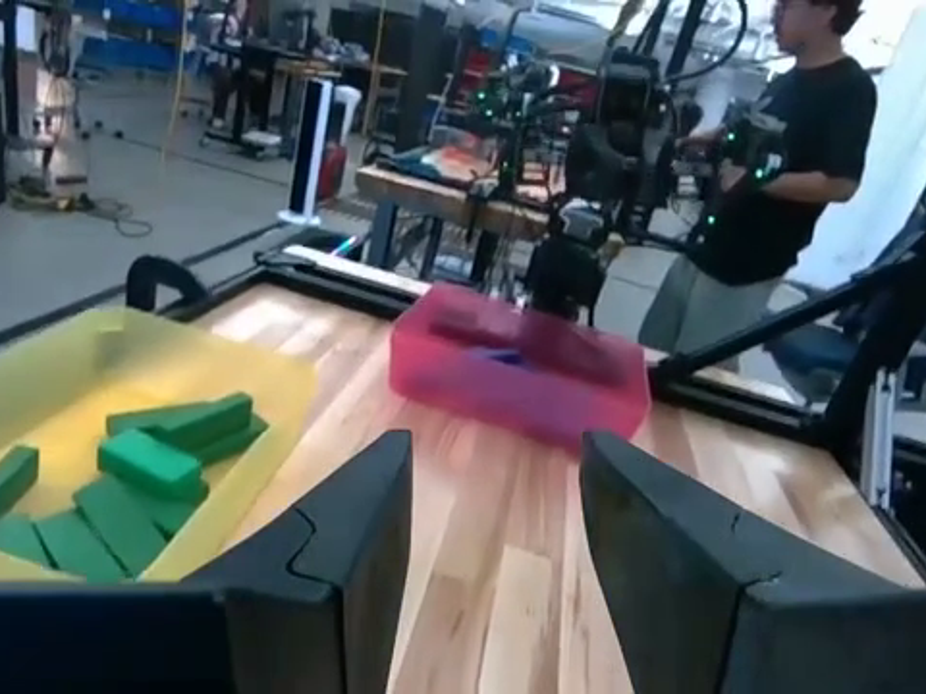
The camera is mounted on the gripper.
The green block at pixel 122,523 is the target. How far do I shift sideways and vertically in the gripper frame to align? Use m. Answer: 0.200 m to the left, then 0.162 m down
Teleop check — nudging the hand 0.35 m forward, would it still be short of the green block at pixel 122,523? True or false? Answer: False
